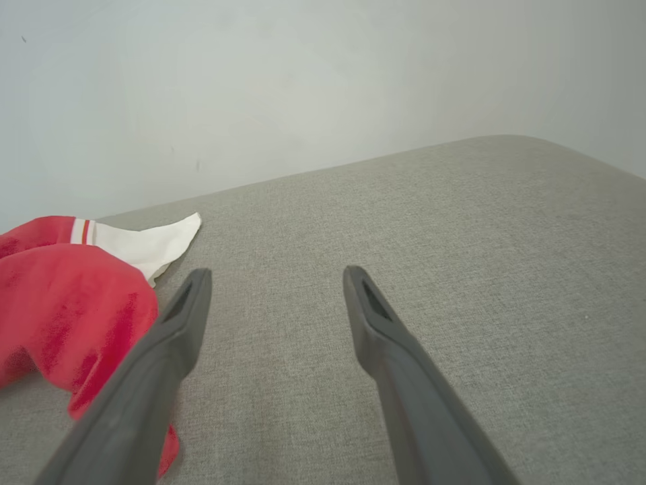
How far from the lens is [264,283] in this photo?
244 millimetres

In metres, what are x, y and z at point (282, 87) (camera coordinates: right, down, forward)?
(-0.065, -0.248, 0.543)

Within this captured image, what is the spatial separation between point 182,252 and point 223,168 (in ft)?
1.088

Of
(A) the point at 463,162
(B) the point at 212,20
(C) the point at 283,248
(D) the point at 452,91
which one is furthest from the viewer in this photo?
(D) the point at 452,91

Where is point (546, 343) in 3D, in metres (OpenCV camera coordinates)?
(0.119, 0.054, 0.182)

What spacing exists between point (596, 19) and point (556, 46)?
0.229 feet

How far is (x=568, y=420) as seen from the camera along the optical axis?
0.496 ft

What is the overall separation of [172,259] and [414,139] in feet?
1.580

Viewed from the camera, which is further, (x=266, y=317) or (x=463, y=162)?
(x=463, y=162)

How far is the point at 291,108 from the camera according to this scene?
55.9 centimetres

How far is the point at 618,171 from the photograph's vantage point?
0.337 meters

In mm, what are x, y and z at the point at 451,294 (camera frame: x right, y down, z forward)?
(81, 33, 216)

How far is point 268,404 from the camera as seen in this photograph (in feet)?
0.552

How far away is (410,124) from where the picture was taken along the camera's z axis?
600 millimetres

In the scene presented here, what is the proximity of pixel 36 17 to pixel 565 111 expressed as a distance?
0.864 metres

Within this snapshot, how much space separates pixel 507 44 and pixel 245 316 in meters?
0.604

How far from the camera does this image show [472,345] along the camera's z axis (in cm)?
18.6

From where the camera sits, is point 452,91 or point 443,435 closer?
point 443,435

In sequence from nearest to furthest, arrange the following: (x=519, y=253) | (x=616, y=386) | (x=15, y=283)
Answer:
(x=616, y=386), (x=15, y=283), (x=519, y=253)

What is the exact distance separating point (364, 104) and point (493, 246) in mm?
400

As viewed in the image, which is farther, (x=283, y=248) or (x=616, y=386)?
(x=283, y=248)

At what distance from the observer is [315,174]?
0.428 m

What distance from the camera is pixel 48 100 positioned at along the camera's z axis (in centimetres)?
49.4
